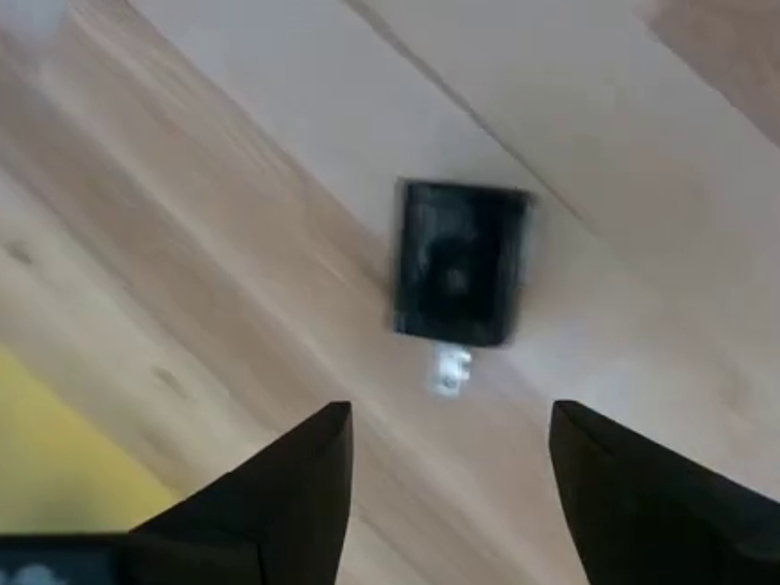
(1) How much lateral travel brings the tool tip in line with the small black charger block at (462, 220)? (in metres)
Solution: 0.003 meters to the right
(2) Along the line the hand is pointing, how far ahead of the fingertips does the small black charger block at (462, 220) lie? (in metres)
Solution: 0.040 meters
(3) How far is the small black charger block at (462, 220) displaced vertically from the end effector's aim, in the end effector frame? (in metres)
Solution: 0.032 meters up
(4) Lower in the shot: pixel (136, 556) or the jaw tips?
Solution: pixel (136, 556)
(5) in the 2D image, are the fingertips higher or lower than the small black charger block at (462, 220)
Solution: lower
